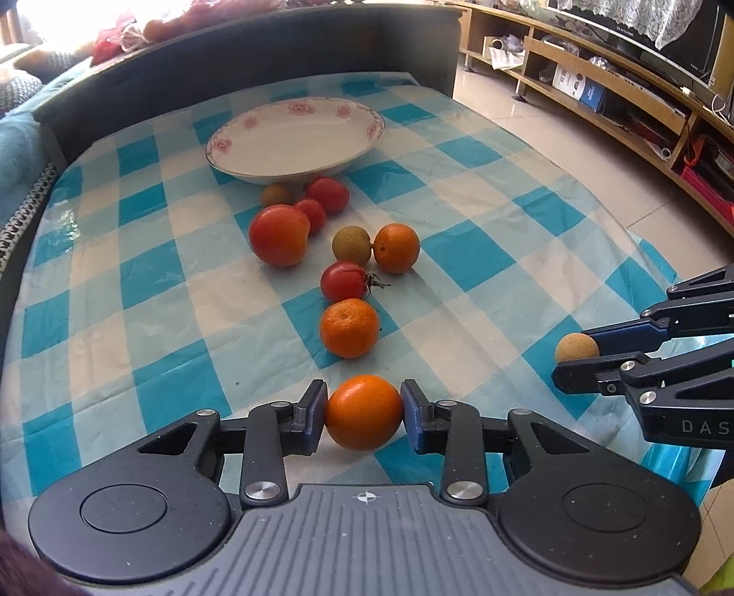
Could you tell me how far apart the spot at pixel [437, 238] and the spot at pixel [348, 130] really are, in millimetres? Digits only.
181
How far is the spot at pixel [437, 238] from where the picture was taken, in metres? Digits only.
0.259
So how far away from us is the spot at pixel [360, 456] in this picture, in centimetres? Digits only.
16.4
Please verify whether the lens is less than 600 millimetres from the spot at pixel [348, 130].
yes
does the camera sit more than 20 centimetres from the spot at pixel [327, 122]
yes
